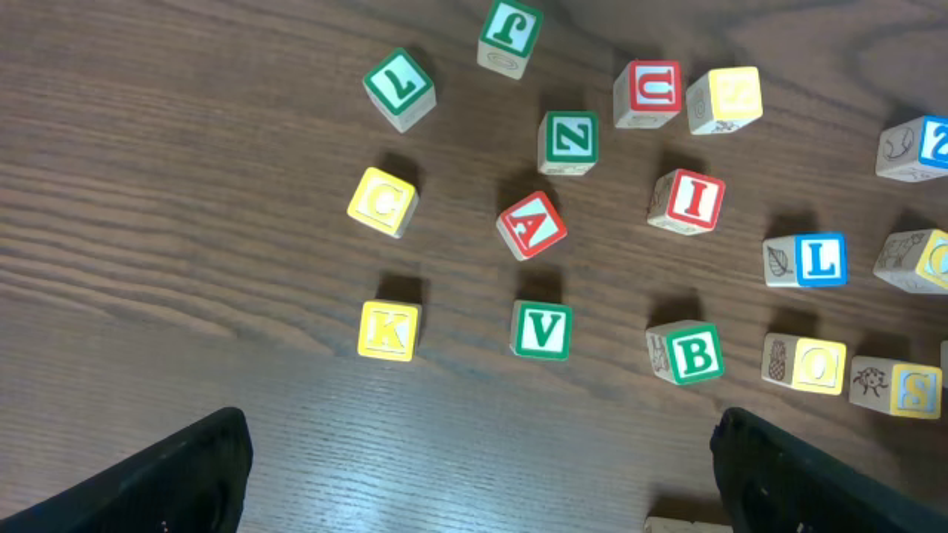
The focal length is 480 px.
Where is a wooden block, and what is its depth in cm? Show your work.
Position in the image: (893, 385)
Edges: (893, 415), (899, 361)
Size in pixels = √((899 - 893)² + (415 - 361)²) = 54 px
Actual size ≈ 3.2 cm
Distance from the camera = focal length · actual size / size in pixels = 480 · 3.2 / 54 = 28.4 cm
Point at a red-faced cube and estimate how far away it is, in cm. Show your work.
Position in the image: (689, 193)
Edges: (655, 193), (719, 212)
Size in pixels = √((719 - 655)² + (212 - 193)²) = 67 px
Actual size ≈ 3.7 cm
Distance from the camera = focal length · actual size / size in pixels = 480 · 3.7 / 67 = 26.5 cm
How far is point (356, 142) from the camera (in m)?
0.30
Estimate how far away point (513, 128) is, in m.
0.30
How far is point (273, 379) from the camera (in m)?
0.29
